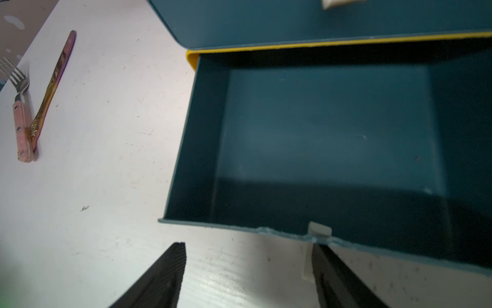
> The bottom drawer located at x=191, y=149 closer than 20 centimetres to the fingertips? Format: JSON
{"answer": true}
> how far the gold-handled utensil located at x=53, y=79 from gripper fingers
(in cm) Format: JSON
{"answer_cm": 40.4}
